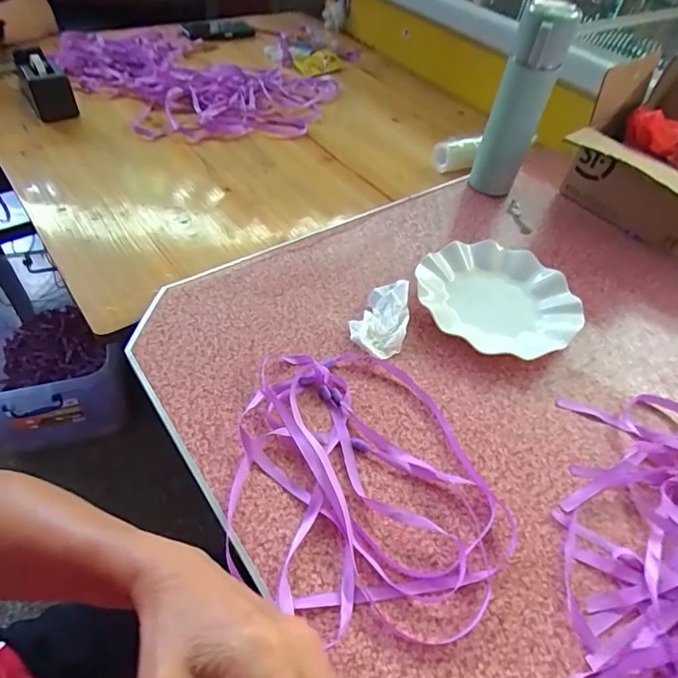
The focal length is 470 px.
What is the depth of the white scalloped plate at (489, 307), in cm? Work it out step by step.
Endpoints: (422, 258), (571, 340)
Physical size ≈ 20.6 cm
Size in the image = √((571 - 422)² + (340 - 258)²) = 170 px
Distance = focal length × physical size / size in the image = 470 × 20.6 / 170 = 57.0 cm
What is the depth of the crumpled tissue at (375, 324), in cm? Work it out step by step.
Endpoints: (383, 285), (383, 359)
Physical size ≈ 8.2 cm
Size in the image = 359 - 285 = 74 px
Distance = focal length × physical size / size in the image = 470 × 8.2 / 74 = 52.1 cm
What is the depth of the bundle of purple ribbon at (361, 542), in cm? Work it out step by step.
Endpoints: (335, 356), (335, 644)
Physical size ≈ 25.2 cm
Size in the image = 644 - 356 = 288 px
Distance = focal length × physical size / size in the image = 470 × 25.2 / 288 = 41.1 cm
